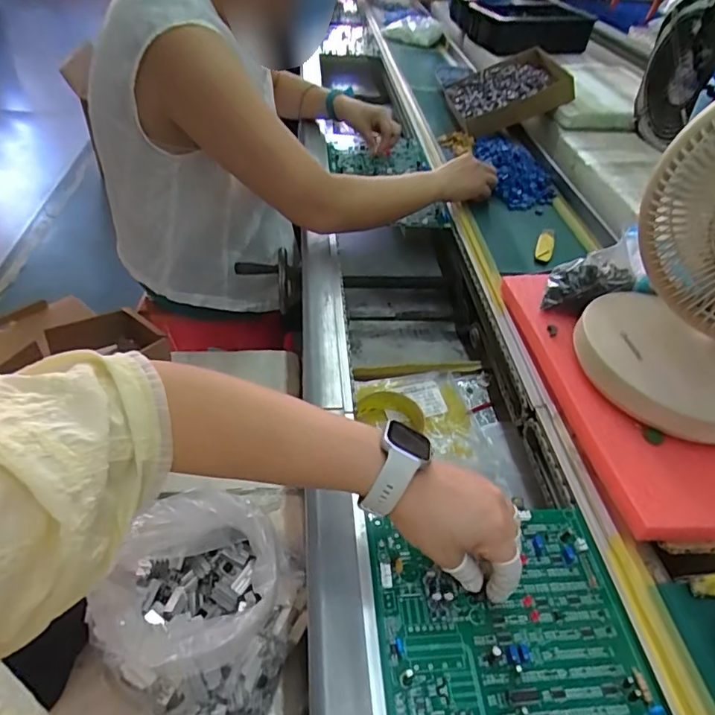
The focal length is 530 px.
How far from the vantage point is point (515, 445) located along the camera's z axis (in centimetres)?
61.5

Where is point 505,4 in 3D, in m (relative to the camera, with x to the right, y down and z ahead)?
(0.422, -1.008, 1.500)

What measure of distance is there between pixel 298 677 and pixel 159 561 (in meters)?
0.18

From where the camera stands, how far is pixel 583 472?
0.49 metres

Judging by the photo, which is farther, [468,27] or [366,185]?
[468,27]

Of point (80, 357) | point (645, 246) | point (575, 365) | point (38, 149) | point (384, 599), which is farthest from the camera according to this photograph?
point (38, 149)

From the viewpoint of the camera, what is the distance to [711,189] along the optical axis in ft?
1.31

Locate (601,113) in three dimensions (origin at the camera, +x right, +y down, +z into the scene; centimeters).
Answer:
(46.9, -46.9, 101.1)

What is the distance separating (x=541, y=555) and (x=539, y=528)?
0.082 feet

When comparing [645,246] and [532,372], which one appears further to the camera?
[532,372]

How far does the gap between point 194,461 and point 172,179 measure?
531 millimetres

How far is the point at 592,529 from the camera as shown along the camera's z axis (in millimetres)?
448

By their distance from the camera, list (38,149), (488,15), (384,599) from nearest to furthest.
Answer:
(384,599) < (488,15) < (38,149)

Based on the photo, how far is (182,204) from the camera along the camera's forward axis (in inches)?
31.75

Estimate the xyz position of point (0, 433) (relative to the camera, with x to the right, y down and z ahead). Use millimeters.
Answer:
(-176, 38, 259)

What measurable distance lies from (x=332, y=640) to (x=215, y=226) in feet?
2.22

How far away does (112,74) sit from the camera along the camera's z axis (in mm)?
644

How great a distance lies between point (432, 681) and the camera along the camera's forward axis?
36.1cm

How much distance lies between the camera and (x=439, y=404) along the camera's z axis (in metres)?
0.64

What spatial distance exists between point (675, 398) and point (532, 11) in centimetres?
142.9

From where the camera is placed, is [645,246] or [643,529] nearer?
[643,529]

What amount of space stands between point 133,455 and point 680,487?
0.43m

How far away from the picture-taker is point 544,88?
1.03 meters
